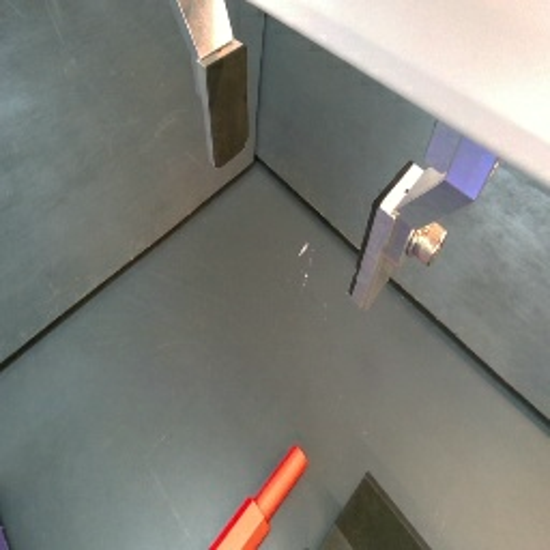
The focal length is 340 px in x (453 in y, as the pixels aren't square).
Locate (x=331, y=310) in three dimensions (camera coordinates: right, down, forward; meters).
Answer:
(0.064, 0.025, 0.338)

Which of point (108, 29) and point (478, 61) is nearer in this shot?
point (478, 61)

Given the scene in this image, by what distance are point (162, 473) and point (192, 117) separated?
0.281m

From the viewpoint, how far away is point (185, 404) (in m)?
0.293

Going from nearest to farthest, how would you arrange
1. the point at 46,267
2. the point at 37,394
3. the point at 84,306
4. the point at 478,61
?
the point at 478,61 → the point at 37,394 → the point at 46,267 → the point at 84,306

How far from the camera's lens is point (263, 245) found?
1.235 feet

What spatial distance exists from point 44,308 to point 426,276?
0.370m

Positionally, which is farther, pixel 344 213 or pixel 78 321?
pixel 344 213

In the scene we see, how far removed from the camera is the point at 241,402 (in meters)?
0.294

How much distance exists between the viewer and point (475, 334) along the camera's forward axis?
1.014 feet

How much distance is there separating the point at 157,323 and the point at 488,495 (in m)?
0.304

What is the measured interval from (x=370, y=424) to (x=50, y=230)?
0.322 metres

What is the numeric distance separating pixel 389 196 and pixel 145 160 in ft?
1.017

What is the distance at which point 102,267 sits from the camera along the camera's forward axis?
342 mm

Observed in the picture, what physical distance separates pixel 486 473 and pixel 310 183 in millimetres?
271

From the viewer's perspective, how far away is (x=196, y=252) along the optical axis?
37.1 centimetres

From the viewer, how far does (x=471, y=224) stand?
31.1 cm

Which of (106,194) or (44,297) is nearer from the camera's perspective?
(44,297)

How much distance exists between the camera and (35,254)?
0.311m

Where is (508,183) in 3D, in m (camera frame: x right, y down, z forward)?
(0.214, -0.063, 0.297)

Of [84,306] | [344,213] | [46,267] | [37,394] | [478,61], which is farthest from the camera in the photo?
[344,213]

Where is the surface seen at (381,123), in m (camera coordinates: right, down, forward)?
(0.120, -0.122, 0.355)

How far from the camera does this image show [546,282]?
0.282 m
